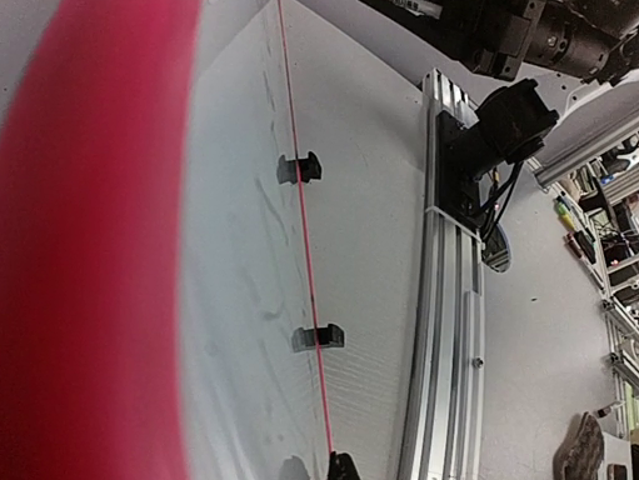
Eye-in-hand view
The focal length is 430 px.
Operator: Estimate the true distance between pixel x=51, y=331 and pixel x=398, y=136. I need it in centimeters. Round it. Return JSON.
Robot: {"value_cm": 46}
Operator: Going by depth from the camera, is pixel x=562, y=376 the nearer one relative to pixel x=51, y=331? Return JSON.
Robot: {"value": false}
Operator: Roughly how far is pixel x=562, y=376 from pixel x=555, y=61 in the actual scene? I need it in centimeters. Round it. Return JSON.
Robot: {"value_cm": 43}
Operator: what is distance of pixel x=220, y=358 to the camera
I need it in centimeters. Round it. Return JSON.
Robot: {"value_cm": 25}
